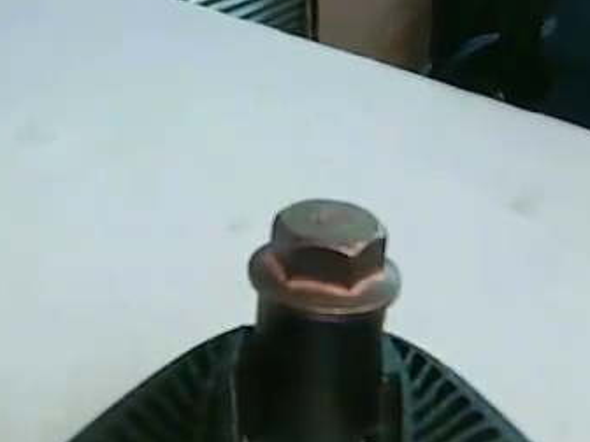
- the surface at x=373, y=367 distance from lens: 4.7 inches
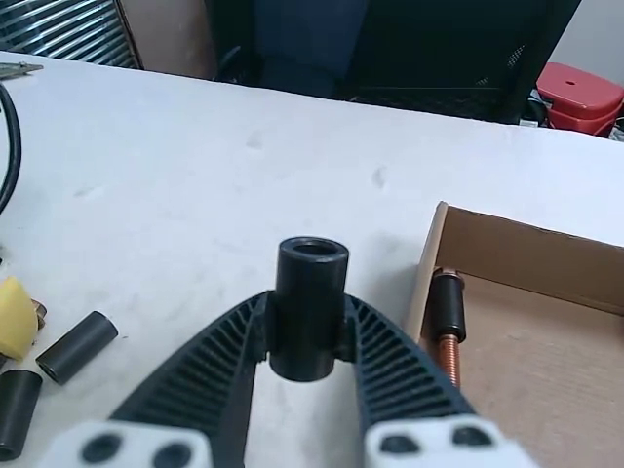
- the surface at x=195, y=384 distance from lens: 3.6 inches
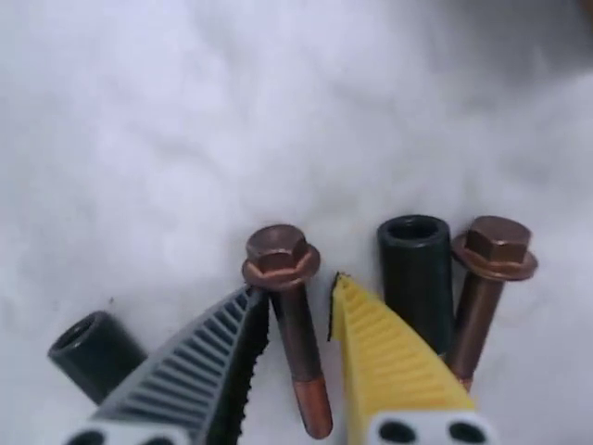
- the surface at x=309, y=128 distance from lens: 4.2 inches
